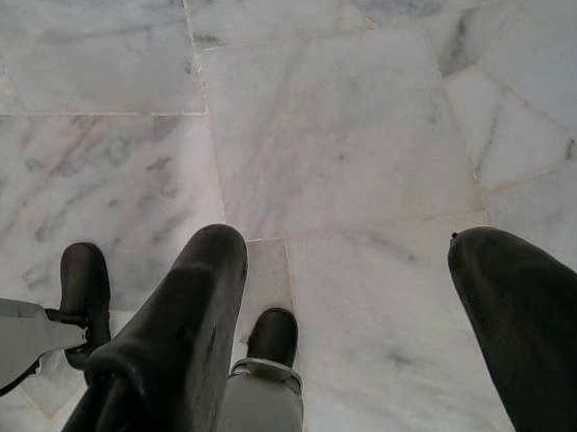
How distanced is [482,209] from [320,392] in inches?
15.33

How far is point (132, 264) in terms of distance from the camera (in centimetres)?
66.9

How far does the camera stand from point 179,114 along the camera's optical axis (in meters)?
0.67

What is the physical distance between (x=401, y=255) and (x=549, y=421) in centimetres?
61.5

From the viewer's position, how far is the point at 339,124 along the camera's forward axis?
2.209 feet

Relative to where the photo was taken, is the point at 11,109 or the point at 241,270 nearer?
the point at 241,270

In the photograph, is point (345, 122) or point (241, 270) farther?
point (345, 122)

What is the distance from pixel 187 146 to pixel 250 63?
0.17 m

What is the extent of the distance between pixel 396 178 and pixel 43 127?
58.2cm

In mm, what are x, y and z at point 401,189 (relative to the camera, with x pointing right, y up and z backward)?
(181, 42, -670)

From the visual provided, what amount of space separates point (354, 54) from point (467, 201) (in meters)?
0.30

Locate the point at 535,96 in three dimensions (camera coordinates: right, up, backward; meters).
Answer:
(0.400, 0.194, -0.674)

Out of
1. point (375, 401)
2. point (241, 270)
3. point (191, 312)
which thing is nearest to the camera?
point (191, 312)

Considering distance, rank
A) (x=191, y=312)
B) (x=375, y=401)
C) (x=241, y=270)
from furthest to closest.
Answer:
(x=375, y=401), (x=241, y=270), (x=191, y=312)

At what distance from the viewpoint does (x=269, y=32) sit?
0.68 meters

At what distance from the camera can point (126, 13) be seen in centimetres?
67.5

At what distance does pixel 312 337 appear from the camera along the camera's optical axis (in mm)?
664

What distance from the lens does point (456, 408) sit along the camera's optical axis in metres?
0.66

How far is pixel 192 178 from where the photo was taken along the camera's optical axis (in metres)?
0.67

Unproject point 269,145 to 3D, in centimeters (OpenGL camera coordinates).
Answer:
(-3.1, 11.4, -67.3)

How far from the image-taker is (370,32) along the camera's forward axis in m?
0.68

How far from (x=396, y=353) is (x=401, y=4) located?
56.5 centimetres

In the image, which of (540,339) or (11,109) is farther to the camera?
(11,109)
